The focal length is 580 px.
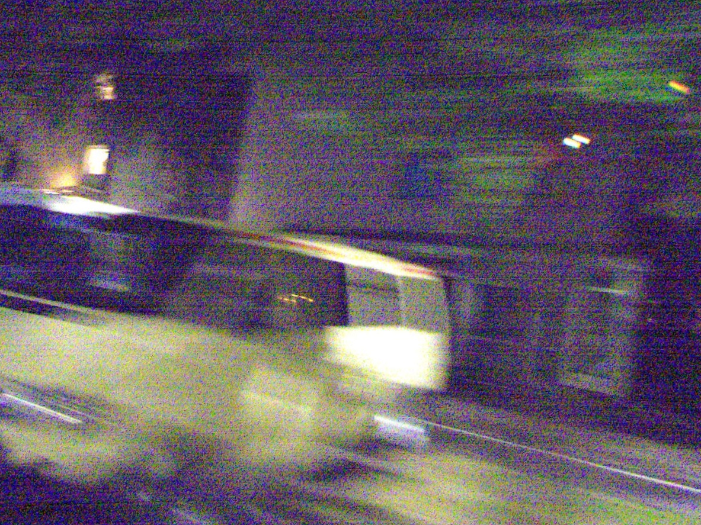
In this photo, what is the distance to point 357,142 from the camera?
15.1ft

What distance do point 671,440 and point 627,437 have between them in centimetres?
78

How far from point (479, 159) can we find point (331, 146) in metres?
1.33

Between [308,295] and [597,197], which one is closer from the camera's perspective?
[597,197]

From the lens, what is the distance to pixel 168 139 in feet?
60.5

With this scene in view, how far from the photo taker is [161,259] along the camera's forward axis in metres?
4.73

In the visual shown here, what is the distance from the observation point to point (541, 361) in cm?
316

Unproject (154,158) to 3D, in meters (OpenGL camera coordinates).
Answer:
(-7.58, 3.85, -22.11)

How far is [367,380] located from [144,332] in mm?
2542

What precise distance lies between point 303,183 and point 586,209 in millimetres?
14057

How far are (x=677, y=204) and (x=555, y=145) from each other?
702 mm

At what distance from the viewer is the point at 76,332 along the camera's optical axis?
2618mm

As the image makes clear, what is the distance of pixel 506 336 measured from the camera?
1439 cm

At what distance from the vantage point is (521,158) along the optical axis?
11.1 feet

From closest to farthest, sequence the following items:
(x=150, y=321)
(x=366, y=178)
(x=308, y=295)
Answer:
1. (x=150, y=321)
2. (x=308, y=295)
3. (x=366, y=178)

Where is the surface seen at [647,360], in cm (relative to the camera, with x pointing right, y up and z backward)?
(1014, -328, -2102)

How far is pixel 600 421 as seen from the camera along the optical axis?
1081 cm

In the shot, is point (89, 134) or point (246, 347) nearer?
point (246, 347)

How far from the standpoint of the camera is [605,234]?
13.3 meters

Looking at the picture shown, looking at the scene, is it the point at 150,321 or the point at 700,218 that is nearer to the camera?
the point at 150,321

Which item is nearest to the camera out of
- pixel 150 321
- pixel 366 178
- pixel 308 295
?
pixel 150 321

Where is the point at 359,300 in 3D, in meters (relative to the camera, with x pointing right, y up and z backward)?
(0.06, -0.29, -4.61)

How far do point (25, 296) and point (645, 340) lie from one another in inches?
1062
